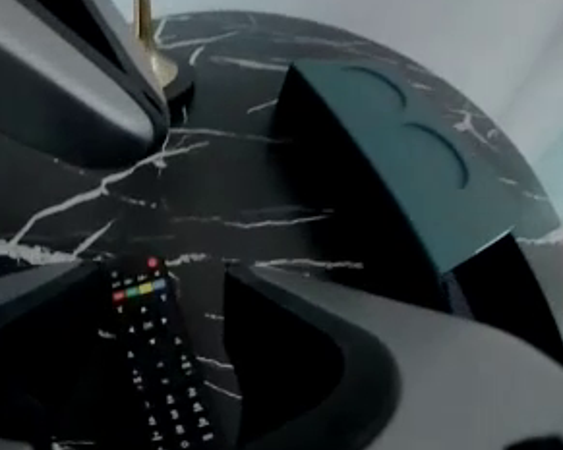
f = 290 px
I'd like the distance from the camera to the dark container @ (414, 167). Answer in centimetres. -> 25.5
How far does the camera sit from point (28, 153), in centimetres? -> 20.8
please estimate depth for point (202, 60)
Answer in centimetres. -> 35.6
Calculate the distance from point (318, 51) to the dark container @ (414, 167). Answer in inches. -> 12.4
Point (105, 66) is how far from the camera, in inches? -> 2.8
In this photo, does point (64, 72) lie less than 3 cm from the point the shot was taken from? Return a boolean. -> False
